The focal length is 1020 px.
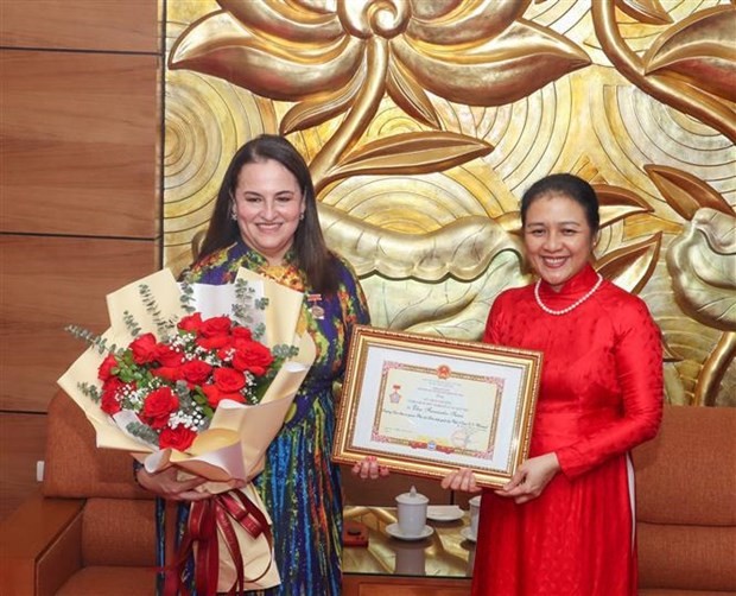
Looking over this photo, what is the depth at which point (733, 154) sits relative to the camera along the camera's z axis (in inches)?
123

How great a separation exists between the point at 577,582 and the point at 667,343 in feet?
4.22

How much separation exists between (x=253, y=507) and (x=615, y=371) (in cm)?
77

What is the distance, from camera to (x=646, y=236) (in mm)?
3125

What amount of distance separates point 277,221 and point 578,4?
1.50 m

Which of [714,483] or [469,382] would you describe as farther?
[714,483]

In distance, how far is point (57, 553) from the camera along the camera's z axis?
8.55 feet

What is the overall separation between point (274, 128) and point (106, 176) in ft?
1.79

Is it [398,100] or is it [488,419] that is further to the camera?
[398,100]

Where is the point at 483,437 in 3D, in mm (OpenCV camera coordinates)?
(238, 287, 2102)

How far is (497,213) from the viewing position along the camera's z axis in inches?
123

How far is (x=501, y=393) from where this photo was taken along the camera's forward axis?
2.10 meters

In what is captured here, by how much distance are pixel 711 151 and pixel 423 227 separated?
91 centimetres

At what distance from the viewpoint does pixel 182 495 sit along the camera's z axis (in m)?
1.90

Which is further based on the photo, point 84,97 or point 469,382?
point 84,97

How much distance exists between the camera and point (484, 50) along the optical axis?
121 inches

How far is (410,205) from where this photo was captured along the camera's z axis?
314 centimetres

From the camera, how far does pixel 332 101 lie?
3.10 m

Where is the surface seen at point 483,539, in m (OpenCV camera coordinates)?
(0.25, 0.52, 2.18)

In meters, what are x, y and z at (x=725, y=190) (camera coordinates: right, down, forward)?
(1.10, -0.33, 3.12)

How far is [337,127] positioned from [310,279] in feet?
3.71
